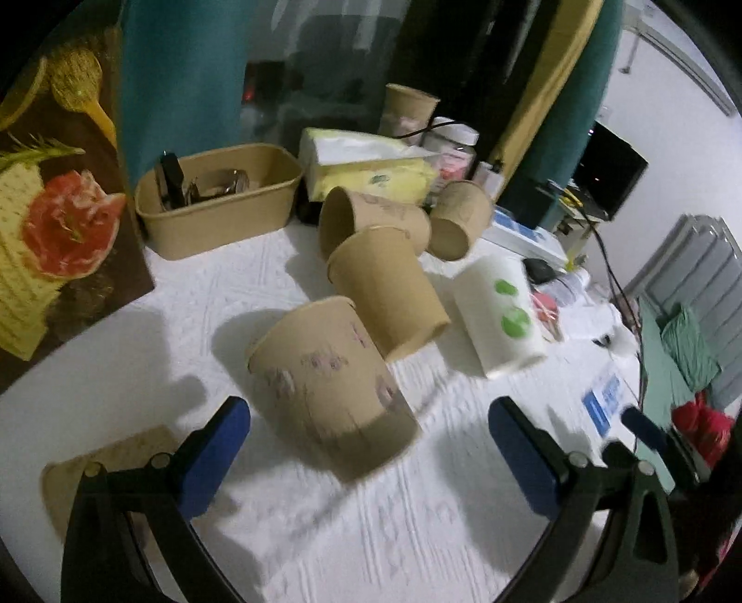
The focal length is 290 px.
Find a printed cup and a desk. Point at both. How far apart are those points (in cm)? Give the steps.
Printed cup: pixel (324, 385), depth ≈ 12.3 cm
Desk: pixel (371, 533), depth ≈ 13.3 cm
Gap across the image ≈ 10.0 cm
Depth gap = 13.3 − 12.3 = 1.0 cm
Distance = √(gap across the image² + depth gap²) = √(10.0² + 1.0²) = 10.0 cm
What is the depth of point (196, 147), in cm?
22.2
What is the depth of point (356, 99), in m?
0.699
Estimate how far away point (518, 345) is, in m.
0.182
